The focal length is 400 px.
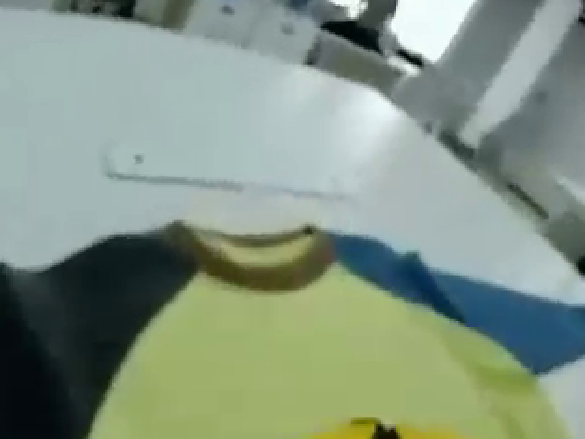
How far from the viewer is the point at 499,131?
403.0 cm

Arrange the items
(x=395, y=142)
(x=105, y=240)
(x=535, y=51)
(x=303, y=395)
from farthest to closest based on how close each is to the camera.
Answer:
(x=535, y=51)
(x=395, y=142)
(x=105, y=240)
(x=303, y=395)

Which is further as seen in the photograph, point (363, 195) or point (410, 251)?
point (363, 195)

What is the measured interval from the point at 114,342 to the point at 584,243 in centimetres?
221.3

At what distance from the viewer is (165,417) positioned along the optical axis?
165 millimetres

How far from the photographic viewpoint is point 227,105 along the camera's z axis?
0.551 m

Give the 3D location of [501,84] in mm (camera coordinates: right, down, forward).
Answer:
(2098, -1473, 3564)

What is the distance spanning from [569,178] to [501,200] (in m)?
3.890

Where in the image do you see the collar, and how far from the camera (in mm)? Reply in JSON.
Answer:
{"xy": [258, 254], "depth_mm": 292}

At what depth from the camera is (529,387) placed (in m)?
0.248

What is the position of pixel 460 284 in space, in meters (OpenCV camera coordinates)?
(0.173, 0.067, 0.380)

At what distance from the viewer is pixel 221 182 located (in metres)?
0.372

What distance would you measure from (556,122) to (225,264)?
4.732 m

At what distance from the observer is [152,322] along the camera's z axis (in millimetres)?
211

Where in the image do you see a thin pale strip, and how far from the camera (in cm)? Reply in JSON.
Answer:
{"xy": [227, 174], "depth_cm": 38.6}

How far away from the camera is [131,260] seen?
24.2cm

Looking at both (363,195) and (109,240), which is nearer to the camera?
(109,240)

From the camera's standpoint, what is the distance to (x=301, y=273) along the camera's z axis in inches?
11.63

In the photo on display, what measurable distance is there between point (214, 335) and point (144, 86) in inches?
16.19
